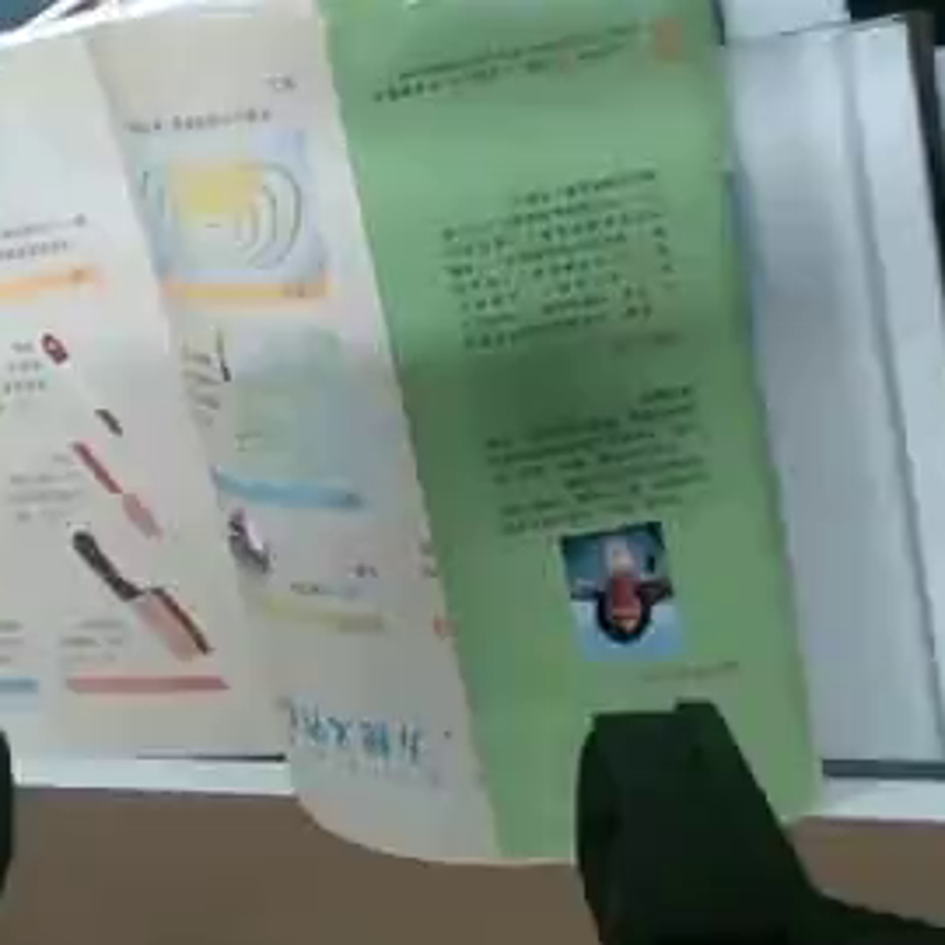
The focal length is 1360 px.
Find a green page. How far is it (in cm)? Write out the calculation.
Location: (526, 78)
Edges: (407, 411), (747, 346)
Size in pixels = √((747 - 407)² + (411 - 346)²) = 346 px
Actual size ≈ 8.5 cm
Distance = focal length · actual size / size in pixels = 1360 · 8.5 / 346 = 33.4 cm
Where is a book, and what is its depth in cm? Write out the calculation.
Location: (253, 365)
Edges: (172, 5), (329, 826)
Size in pixels = √((329 - 172)² + (826 - 5)²) = 836 px
Actual size ≈ 23.9 cm
Distance = focal length · actual size / size in pixels = 1360 · 23.9 / 836 = 38.9 cm
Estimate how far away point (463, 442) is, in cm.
34.0
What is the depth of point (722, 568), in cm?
34.3
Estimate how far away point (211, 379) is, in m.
0.369
